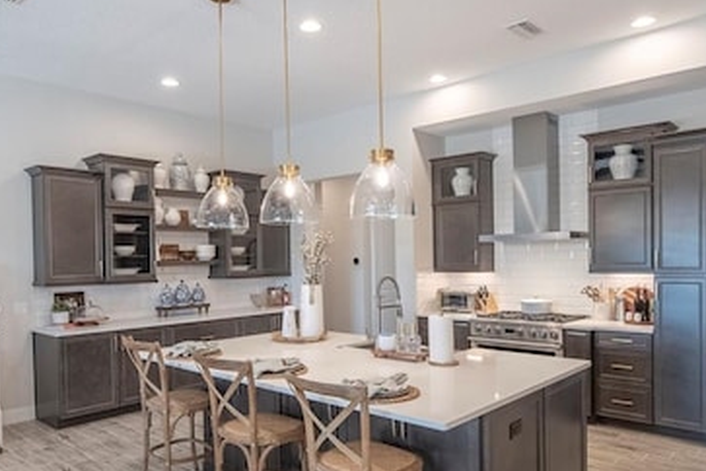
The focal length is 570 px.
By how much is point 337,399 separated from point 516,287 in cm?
390

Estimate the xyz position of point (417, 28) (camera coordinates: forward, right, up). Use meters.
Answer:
(4.16, 0.46, 1.49)

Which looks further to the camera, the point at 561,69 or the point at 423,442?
the point at 561,69

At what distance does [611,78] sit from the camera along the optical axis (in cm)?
452

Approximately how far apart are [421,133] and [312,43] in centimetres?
199

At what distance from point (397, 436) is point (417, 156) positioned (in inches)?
148

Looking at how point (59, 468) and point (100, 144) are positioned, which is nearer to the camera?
point (59, 468)

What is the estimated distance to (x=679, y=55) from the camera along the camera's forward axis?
4.17m

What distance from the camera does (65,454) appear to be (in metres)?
4.28

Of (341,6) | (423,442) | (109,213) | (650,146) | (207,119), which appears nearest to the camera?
(423,442)

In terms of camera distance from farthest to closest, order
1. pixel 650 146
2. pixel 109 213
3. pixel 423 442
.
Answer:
1. pixel 109 213
2. pixel 650 146
3. pixel 423 442

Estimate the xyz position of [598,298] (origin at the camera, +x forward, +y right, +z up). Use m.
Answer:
(5.23, 2.23, -0.58)

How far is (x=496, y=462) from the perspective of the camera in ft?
8.12

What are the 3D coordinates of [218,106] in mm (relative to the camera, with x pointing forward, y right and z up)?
(6264, -1462, 1408)

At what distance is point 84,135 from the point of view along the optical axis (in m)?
5.73

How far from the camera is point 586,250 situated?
5.38 meters

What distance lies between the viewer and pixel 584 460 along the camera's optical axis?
3.28 meters

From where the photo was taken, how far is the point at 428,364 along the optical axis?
10.4 feet

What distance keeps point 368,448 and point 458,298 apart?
3.89m

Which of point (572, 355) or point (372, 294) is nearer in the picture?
point (572, 355)

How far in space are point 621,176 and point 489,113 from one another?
1281 millimetres

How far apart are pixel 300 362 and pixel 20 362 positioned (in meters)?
3.43

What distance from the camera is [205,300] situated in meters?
6.43
